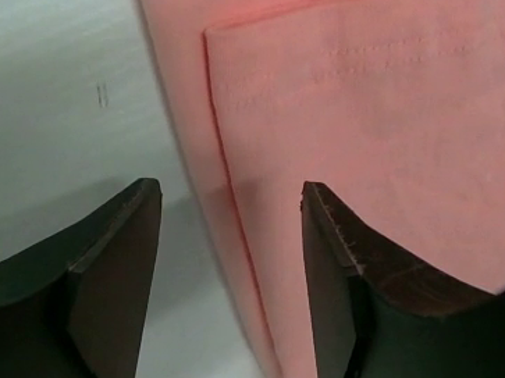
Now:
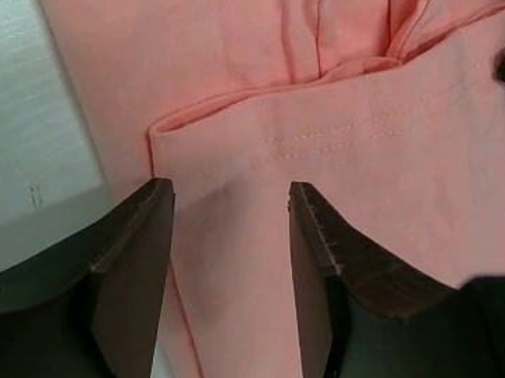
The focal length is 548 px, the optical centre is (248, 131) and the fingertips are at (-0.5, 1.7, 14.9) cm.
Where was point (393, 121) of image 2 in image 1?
[462, 38]
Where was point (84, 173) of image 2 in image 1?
[143, 73]
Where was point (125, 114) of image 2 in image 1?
[184, 13]
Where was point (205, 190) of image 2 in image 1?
[263, 98]
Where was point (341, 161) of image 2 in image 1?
[407, 78]
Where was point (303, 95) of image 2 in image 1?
[369, 4]
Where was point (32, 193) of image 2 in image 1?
[98, 92]
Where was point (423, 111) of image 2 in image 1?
[496, 30]
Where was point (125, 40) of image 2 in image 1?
out of view
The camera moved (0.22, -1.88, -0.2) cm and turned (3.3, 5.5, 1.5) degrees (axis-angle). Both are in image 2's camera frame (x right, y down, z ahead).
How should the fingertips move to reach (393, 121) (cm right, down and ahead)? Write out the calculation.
Same point in image 1: (462, 38)
Lens distortion: small
Without the rotation = (462, 38) rotated by (-3.3, -5.5, -1.5) degrees = (400, 68)
Disparity in y = 68 - 121 = -53 px
Pixels from centre = 68 - 131 = -63 px
Depth = (focal length * move down - pixels from centre * move ahead) / disparity = (548 * (-1.88) - (-63) * (-0.2)) / (-53) = (-1030.24 - 12.6) / (-53) = -1042.84 / (-53) = 19.7 cm
Right of the camera = (x - centre x) * depth / focal length = (393 - 248) * 19.7 / 548 = 5.2 cm
Down from the camera = (y - centre y) * depth / focal length = (121 - 131) * 19.7 / 548 = -0.4 cm
From the fingertips = (right, down, depth) - fingertips = (5.2, -0.4, 19.7) - (-0.5, 1.7, 14.9) = (5.7, -2.1, 4.8) cm
Between the fingers? no
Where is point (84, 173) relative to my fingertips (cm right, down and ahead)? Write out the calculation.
Same point in image 1: (143, 73)
Lens distortion: small
Without the rotation = (143, 73) rotated by (-3.3, -5.5, -1.5) degrees = (87, 107)
Disparity in y = 107 - 173 = -66 px
Pixels from centre = 107 - 131 = -24 px
Depth = (focal length * move down - pixels from centre * move ahead) / disparity = (548 * (-1.88) - (-24) * (-0.2)) / (-66) = (-1030.24 - 4.8) / (-66) = -1035.04 / (-66) = 15.7 cm
Right of the camera = (x - centre x) * depth / focal length = (84 - 248) * 15.7 / 548 = -4.7 cm
Down from the camera = (y - centre y) * depth / focal length = (173 - 131) * 15.7 / 548 = 1.2 cm
From the fingertips = (right, down, depth) - fingertips = (-4.7, 1.2, 15.7) - (-0.5, 1.7, 14.9) = (-4.2, -0.5, 0.8) cm
Between the fingers? maybe
